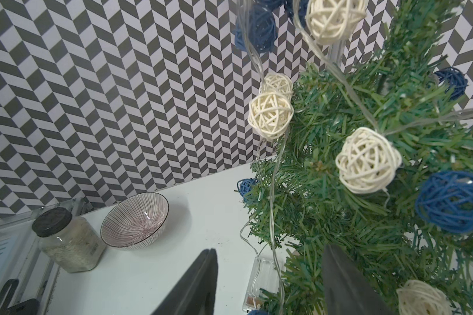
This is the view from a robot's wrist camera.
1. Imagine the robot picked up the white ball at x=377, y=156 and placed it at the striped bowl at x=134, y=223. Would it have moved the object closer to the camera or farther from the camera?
farther
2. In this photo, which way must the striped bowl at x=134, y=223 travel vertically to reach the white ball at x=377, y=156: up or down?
up
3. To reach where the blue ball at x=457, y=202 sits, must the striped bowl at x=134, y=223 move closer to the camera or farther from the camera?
closer
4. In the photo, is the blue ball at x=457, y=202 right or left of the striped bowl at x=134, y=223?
right
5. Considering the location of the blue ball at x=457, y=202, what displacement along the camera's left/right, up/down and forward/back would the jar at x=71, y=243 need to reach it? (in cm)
right: 39.2 cm, up: 12.0 cm, back: 20.7 cm
